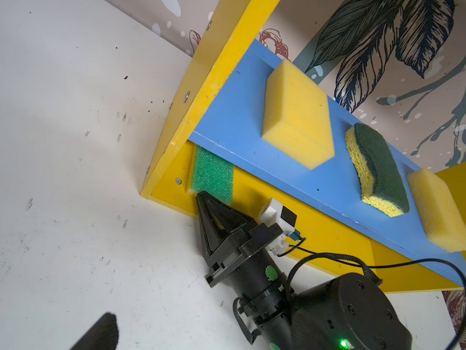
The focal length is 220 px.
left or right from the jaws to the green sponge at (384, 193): Right
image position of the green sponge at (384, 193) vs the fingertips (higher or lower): Higher
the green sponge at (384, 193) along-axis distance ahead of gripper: 171 mm
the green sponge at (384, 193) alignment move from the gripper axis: Right 217 mm / down 31 mm
